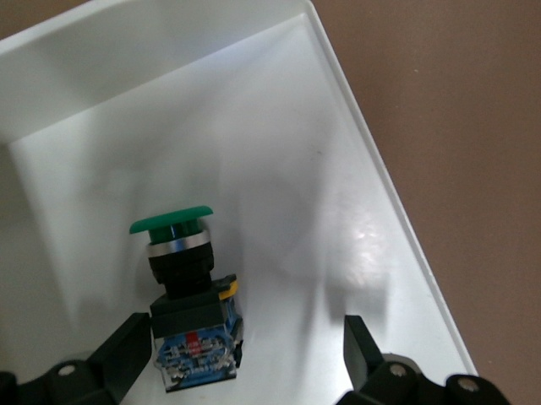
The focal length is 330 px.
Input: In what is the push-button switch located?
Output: The push-button switch is inside a white tray with raised edges.
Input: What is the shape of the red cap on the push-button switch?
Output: The cap on the push-button switch is green rather than red, and it appears round and flattened, as seen from the side.
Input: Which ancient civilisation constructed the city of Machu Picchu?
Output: The Inca civilisation
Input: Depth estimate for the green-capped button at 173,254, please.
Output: 147 mm
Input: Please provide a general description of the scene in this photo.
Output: A push-button switch with a green cap, a black body and a transparent lower section with blue parts lies in a white tray. The tray rests on a plain brown surface. Two black gripper fingers extend into view from the bottom edge of the photo.
